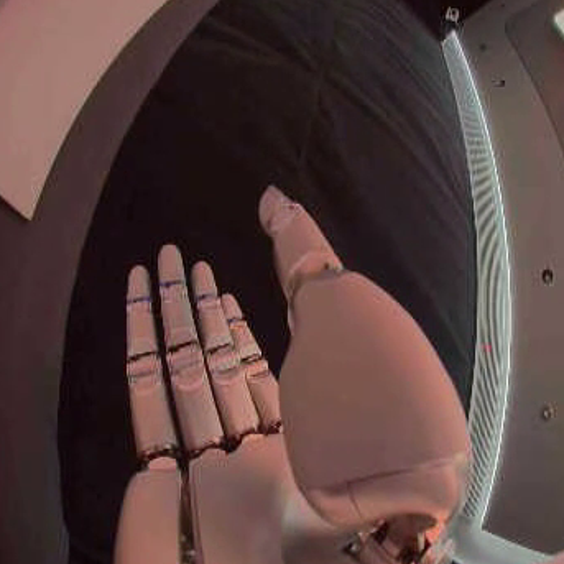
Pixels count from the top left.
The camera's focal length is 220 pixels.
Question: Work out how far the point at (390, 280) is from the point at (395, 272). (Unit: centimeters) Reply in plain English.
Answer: Straight-line distance, the point at (390, 280) to the point at (395, 272): 4.5 centimeters.

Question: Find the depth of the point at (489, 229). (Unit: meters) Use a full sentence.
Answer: The camera sees the point at (489, 229) at a depth of 1.164 meters.

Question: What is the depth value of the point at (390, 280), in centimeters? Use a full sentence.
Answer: The point at (390, 280) lies at roughly 81.5 centimeters from the camera.

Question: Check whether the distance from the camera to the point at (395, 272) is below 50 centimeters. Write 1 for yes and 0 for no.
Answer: 0

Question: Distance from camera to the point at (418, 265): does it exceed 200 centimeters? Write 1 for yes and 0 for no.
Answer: 0

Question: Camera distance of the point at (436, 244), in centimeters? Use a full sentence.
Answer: The distance from the camera to the point at (436, 244) is 98.4 centimeters.

